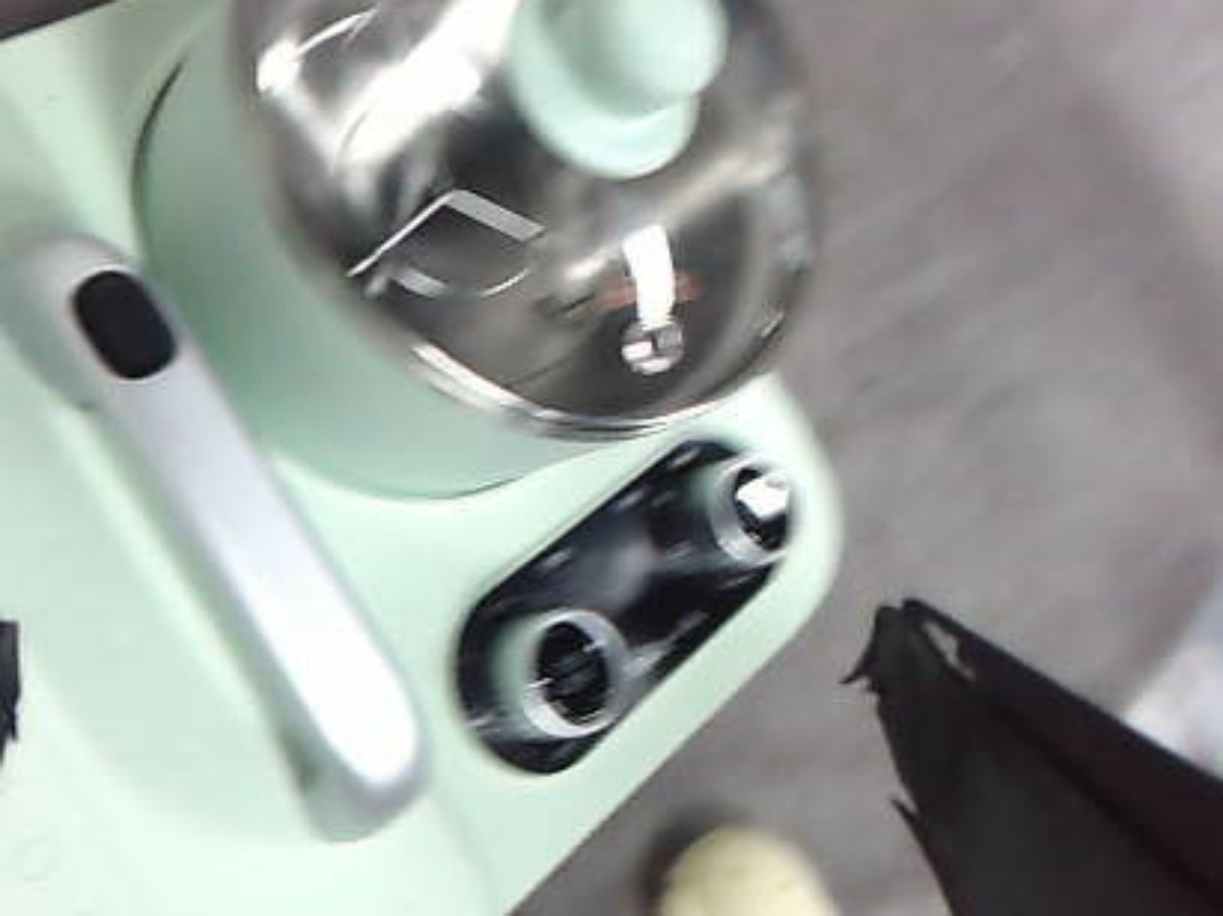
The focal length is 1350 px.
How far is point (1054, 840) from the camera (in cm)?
9.1
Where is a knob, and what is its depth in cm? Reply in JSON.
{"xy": [563, 664], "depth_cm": 35.2}
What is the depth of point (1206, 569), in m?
0.60
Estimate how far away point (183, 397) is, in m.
0.27
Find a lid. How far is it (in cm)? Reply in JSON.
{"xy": [519, 84], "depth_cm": 29.0}
